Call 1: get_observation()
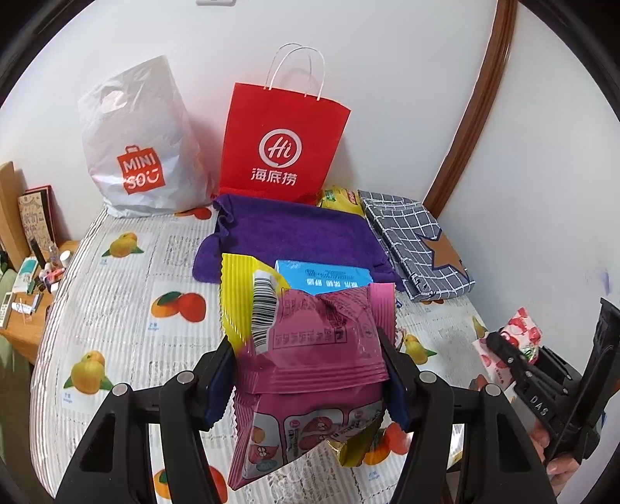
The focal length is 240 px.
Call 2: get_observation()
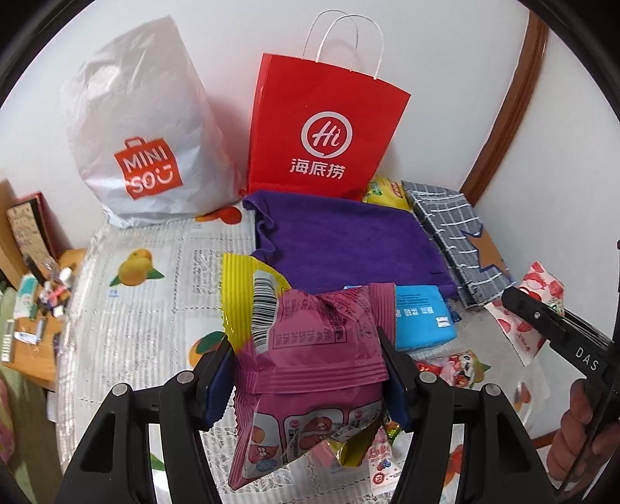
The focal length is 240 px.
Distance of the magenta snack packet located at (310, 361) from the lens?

Maybe 0.078 metres.

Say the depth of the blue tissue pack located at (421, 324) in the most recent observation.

0.260 metres.

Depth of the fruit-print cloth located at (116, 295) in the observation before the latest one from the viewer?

Estimated at 0.273 metres.

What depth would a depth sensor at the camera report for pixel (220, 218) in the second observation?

0.377 metres from the camera.

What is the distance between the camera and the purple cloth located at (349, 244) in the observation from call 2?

Approximately 0.405 metres.

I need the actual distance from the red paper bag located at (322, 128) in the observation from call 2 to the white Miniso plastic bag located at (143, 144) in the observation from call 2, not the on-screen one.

Somewhere around 0.261 metres.

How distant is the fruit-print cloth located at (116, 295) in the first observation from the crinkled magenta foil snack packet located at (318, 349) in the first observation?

Estimated: 0.346 metres.

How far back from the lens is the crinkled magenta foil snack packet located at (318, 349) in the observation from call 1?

The camera is 0.081 metres from the crinkled magenta foil snack packet located at (318, 349) in the observation from call 1.

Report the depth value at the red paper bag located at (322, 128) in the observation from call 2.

The camera is 0.325 metres from the red paper bag located at (322, 128) in the observation from call 2.

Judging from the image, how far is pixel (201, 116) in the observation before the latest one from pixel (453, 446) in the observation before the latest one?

approx 0.796 metres

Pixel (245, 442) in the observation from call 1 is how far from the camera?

0.070 metres from the camera.

